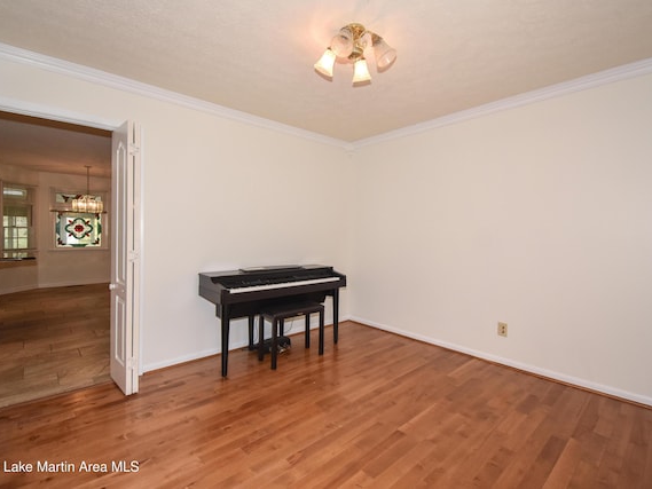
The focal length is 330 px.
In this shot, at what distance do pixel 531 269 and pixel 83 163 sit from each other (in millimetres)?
7199

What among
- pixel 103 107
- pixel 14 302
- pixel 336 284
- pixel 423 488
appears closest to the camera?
pixel 423 488

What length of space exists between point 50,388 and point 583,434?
3.85 metres

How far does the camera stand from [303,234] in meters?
4.15

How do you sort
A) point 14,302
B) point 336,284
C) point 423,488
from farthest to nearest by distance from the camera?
point 14,302
point 336,284
point 423,488

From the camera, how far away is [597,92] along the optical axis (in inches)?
104

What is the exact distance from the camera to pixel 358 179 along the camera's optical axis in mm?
4596

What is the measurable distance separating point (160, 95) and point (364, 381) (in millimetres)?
3065

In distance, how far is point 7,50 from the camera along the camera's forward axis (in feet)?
7.49

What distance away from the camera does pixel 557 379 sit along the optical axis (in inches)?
113

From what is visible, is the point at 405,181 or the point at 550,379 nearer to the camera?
the point at 550,379

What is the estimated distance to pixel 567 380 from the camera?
2.83 meters

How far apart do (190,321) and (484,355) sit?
291cm

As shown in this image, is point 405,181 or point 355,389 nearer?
point 355,389

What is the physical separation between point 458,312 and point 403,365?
0.87 m

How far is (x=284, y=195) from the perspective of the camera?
3935 mm

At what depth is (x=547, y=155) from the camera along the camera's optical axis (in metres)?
2.91

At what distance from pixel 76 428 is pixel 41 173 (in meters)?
7.07

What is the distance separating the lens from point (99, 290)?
687cm

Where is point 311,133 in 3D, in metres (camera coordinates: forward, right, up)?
(4.13, -0.18, 1.38)

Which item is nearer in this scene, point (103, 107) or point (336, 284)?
point (103, 107)

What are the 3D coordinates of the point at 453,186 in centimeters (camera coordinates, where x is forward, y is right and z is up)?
(356, 135, 62)

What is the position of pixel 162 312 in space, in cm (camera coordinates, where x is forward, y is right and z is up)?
(304, -150, -62)
